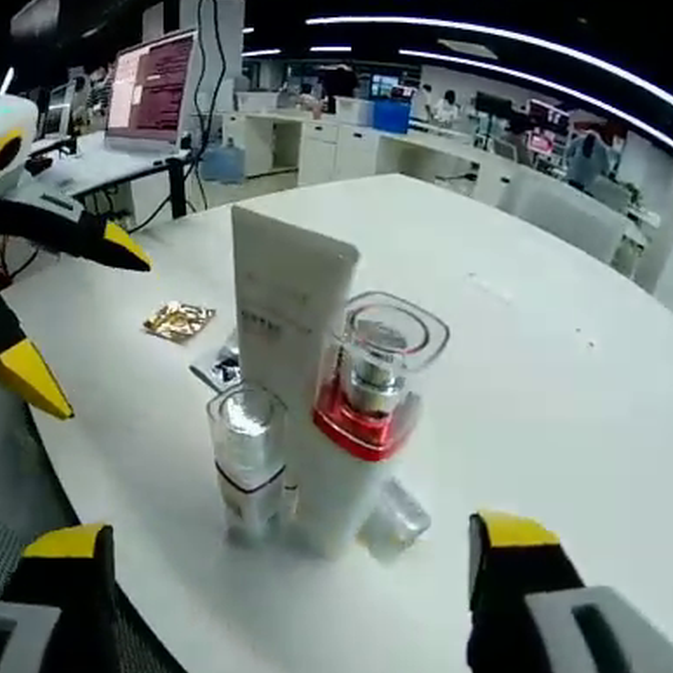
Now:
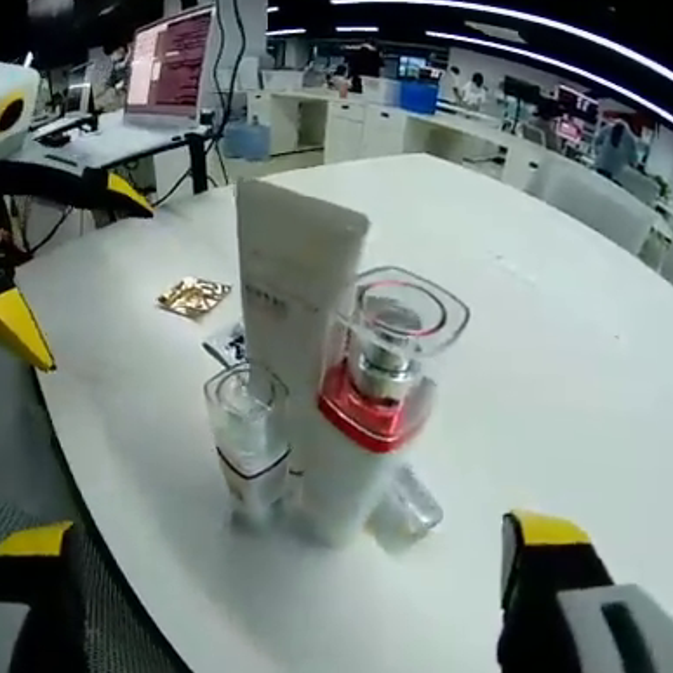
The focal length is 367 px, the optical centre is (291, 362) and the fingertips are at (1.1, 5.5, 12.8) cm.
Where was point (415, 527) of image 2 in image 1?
[404, 535]
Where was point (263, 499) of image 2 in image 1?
[261, 514]
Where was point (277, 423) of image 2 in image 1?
[275, 438]
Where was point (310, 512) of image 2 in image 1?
[304, 525]
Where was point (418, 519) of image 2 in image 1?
[406, 527]
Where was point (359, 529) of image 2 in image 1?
[351, 540]
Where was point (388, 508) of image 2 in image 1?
[378, 518]
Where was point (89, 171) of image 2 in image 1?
[85, 214]
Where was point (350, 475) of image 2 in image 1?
[343, 486]
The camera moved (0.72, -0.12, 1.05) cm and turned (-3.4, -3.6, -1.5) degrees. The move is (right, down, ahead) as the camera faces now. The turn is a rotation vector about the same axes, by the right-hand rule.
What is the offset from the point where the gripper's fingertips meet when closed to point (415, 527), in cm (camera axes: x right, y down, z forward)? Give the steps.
Same point in image 1: (404, 535)
Lens distortion: too large to triangulate
Depth by eye ≈ 19.1 cm
Right of the camera ≈ 7.3 cm
Down from the camera ≈ 9.7 cm
From the fingertips = (right, down, depth) − fingertips = (7.3, 9.7, 19.1) − (1.1, 5.5, 12.8) = (6.2, 4.2, 6.3) cm
Between the fingers? no
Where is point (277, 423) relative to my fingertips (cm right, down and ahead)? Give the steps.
Same point in image 1: (275, 438)
Lens distortion: small
With the camera's turn undone = (275, 438) rotated by (3.4, 3.6, 1.5) degrees = (296, 415)
Disparity in x = 296 − 277 = 19 px
Pixels from centre = 296 − 291 = 5 px
Depth = (focal length × move right − pixels from centre × move ahead) ÷ disparity = (367 × 0.72 − 5 × 1.05) ÷ 19 = (264.24 − 5.25) ÷ 19 = 258.99 ÷ 19 = 13.6 cm
Right of the camera = (x − centre x) × depth ÷ focal length = (277 − 291) × 13.6 ÷ 367 = -0.5 cm
Down from the camera = (y − centre y) × depth ÷ focal length = (423 − 362) × 13.6 ÷ 367 = 2.3 cm
From the fingertips = (right, down, depth) − fingertips = (-0.5, 2.3, 13.6) − (1.1, 5.5, 12.8) = (-1.6, -3.2, 0.8) cm
Between the fingers? no
